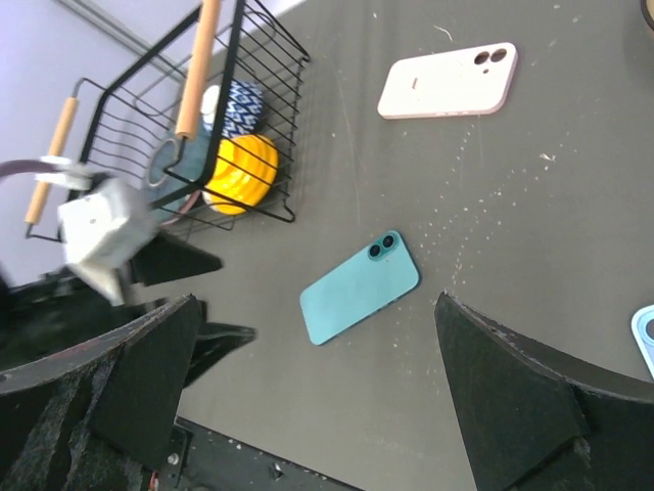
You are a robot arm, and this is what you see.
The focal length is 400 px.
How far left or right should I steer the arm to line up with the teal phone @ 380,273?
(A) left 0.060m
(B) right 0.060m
B
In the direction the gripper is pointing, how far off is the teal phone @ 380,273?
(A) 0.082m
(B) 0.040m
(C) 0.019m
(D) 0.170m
D
